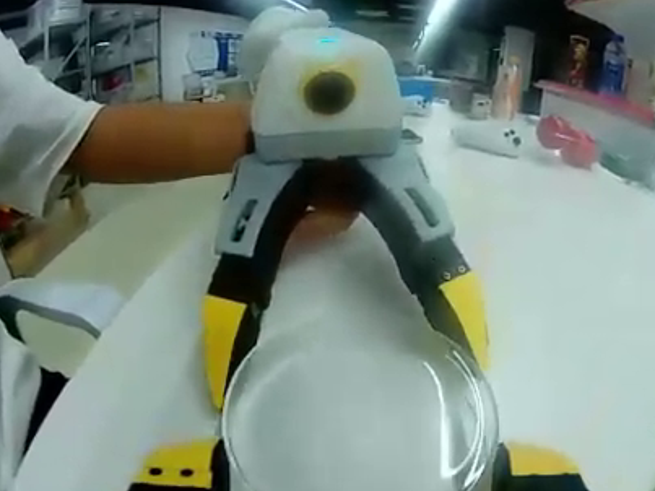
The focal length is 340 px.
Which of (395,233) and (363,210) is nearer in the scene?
(395,233)

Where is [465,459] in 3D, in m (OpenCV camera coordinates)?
(0.049, 0.078, 0.101)

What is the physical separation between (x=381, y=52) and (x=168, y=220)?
2426 millimetres

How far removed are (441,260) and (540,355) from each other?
0.252ft

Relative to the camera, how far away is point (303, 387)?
5.40 inches

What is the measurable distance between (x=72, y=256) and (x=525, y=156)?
99.46 inches

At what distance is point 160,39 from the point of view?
3.54m

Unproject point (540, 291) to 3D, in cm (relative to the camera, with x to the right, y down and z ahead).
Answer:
(14.0, 2.8, 19.4)

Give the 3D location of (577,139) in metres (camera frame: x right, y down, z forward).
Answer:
(0.431, -0.203, 0.468)

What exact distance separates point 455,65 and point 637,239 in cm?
625.4

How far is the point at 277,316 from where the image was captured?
0.18 metres

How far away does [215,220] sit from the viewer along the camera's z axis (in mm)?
289

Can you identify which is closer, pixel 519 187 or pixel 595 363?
pixel 595 363

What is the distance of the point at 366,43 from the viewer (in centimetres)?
13.8

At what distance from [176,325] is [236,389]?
0.217 feet

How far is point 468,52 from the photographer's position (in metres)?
5.03

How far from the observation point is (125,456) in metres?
0.10

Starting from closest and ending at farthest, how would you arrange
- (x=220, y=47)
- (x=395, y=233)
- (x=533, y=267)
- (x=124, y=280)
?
1. (x=395, y=233)
2. (x=533, y=267)
3. (x=124, y=280)
4. (x=220, y=47)

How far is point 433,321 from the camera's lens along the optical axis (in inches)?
5.97

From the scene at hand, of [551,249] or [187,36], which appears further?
[187,36]

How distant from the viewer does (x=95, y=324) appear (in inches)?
11.70

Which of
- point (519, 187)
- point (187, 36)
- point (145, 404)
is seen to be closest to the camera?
point (145, 404)

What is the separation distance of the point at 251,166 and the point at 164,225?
2297 mm
